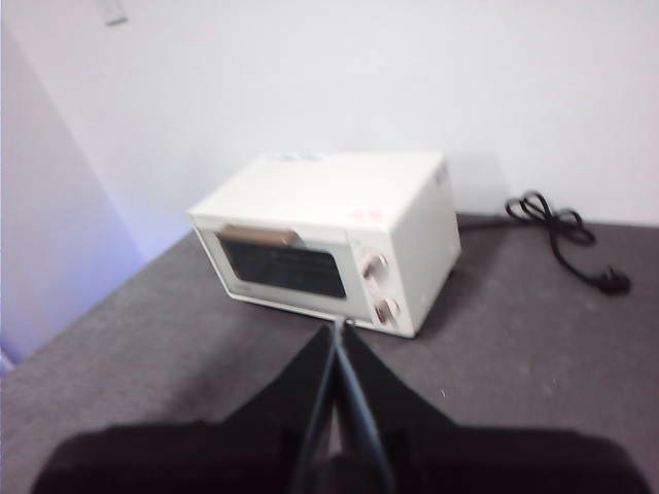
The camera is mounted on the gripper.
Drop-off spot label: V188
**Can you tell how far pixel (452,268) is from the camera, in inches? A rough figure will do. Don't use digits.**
Thirty inches

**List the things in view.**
Toaster oven, power cord with plug, gripper, dark surface, pale wall

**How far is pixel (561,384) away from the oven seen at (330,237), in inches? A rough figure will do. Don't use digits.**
Thirteen inches

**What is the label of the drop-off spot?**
The drop-off spot is labelled V188.

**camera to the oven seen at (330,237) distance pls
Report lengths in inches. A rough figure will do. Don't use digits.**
Twenty-three inches

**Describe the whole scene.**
A white toaster oven with a dark window and two knobs sits on a dark grey surface in front of a pale wall. Its black power cord is bundled to the right, with the plug lying on the surface. Dark gripper fingers reach in from the bottom of the view.

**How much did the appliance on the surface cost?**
Can't tell from the photo.

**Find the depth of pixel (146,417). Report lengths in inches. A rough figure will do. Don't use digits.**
Twenty-six inches

